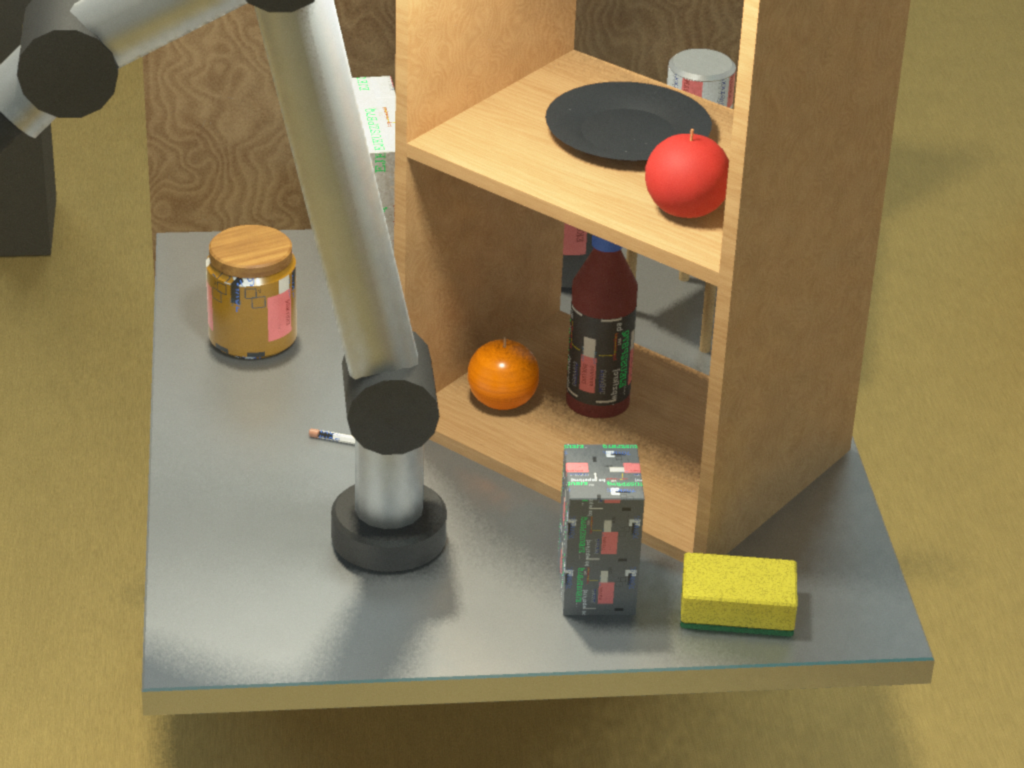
**Range to the surface at (x=952, y=594)?
[A] 5.15 m
[B] 3.21 m
[C] 8.26 m**
B

**the camera and the bottle near (x=602, y=333) less than 4 m apart?
[A] No
[B] Yes**
B

**How long would a straight line from the jar near (x=251, y=291) to the sponge near (x=739, y=594) be?
[A] 0.97 m
[B] 2.52 m
[C] 1.56 m
[D] 0.60 m**
D

**What is the Euclidean distance between the bottle near (x=602, y=333) and the surface at (x=582, y=463)?
[A] 0.11 m
[B] 0.23 m
[C] 1.12 m
[D] 0.51 m**
B

**Quick one: depth of the box near (x=600, y=529)?
[A] 2.15 m
[B] 3.12 m**
A

**Relative to the surface at (x=90, y=64), how far back does the jar near (x=251, y=291) sit?
[A] 2.00 m
[B] 1.23 m
[C] 0.47 m
[D] 0.76 m**
C

**Out of the surface at (x=830, y=69) and the surface at (x=837, y=737), which is closer in?
[A] the surface at (x=837, y=737)
[B] the surface at (x=830, y=69)**
B

**Say the depth of the sponge near (x=739, y=594).
[A] 4.31 m
[B] 2.17 m
[C] 1.54 m
[D] 3.06 m**
B

